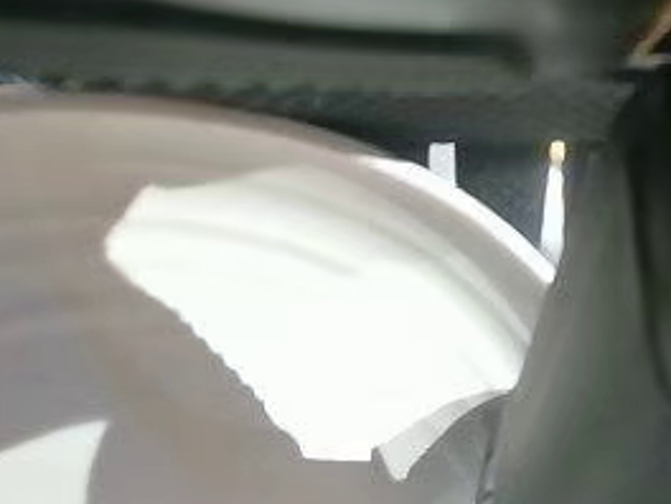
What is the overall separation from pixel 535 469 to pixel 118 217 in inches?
2.65

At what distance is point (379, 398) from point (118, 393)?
0.04 meters

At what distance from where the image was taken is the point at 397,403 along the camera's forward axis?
12.4 centimetres

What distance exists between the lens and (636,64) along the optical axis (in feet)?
0.18

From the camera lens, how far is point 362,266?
0.12m

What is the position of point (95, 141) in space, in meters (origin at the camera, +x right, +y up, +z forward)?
(-0.028, 0.012, 0.103)

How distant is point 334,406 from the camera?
12.1 centimetres

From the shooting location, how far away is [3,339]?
0.11 metres

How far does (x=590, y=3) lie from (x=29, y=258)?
3.24 inches

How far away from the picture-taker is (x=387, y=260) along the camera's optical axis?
11.9 cm

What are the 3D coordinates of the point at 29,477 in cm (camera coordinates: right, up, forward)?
(-4.1, -3.1, 11.1)

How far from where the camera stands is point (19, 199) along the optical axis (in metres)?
0.10

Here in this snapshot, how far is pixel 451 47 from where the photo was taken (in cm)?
5.6

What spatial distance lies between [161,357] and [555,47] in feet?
0.26

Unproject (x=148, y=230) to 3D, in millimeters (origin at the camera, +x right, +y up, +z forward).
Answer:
(-24, 2, 112)

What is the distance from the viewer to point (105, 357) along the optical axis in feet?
0.37
